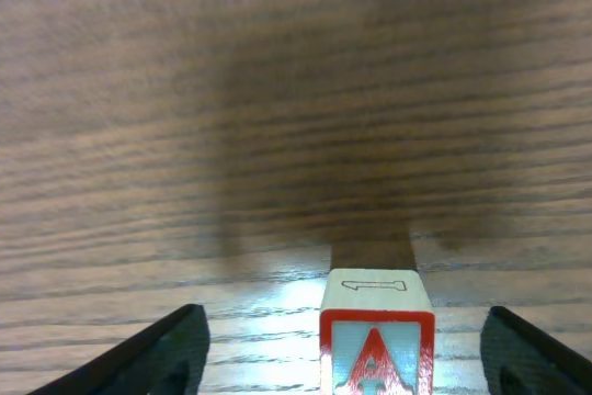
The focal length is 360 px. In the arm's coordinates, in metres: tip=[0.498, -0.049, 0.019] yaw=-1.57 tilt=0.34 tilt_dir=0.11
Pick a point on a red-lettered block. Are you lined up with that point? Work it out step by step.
Red-lettered block: at (376, 318)
Where the gripper would land: (337, 324)
Offset right in the picture: about 0.010 m
Offset up in the picture: about 0.004 m
Picture right, in the arm's axes = (cos(yaw), sin(yaw)) = (cos(-1.57), sin(-1.57)) = (0.001, -1.000)
Picture up, in the arm's axes = (-sin(yaw), cos(yaw)) = (1.000, 0.001)
Move = offset right * picture right + offset up * picture up = 0.010 * (0.001, -1.000) + 0.004 * (1.000, 0.001) = (0.004, -0.010) m
Goal = tip + move = (0.498, -0.049) + (0.004, -0.010) = (0.502, -0.059) m
Distance to move = sqrt(0.004^2 + (-0.010)^2) = 0.011 m
Lined up (within 0.02 m)? 0.011 < 0.02, so yes
